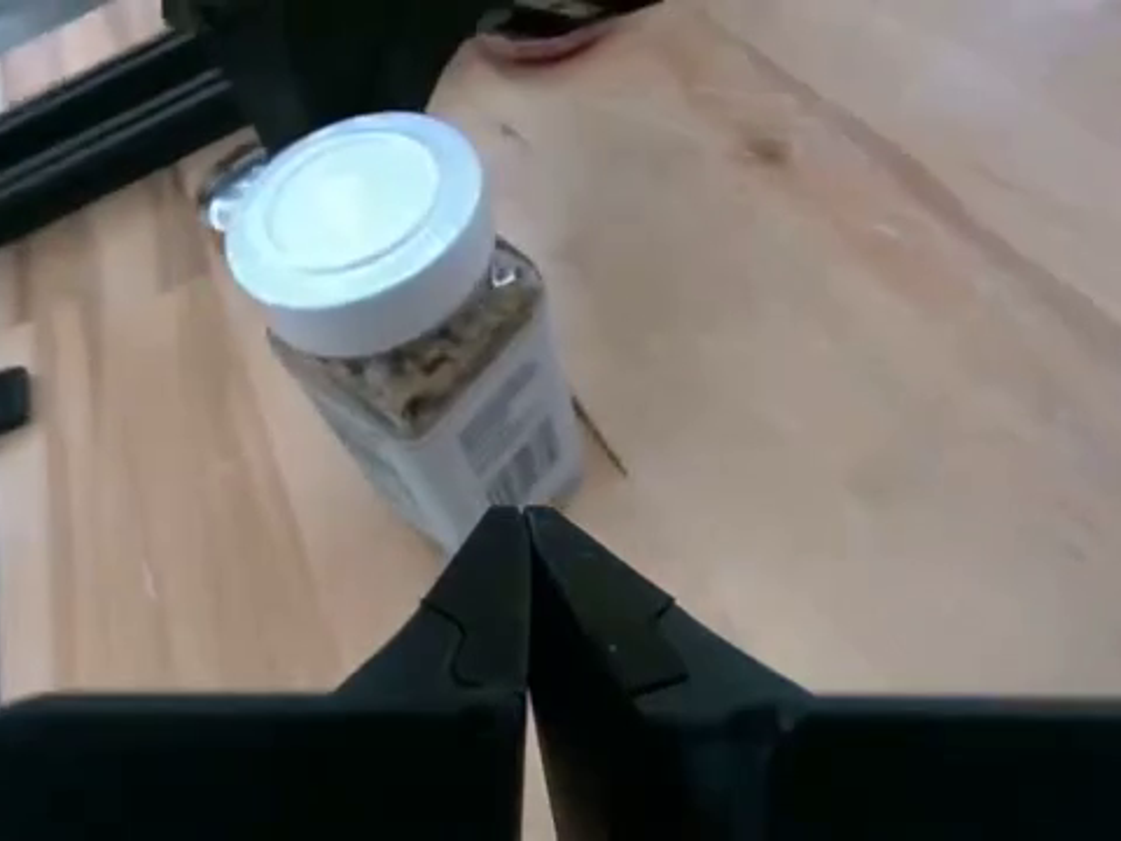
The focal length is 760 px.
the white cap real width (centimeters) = 4.2
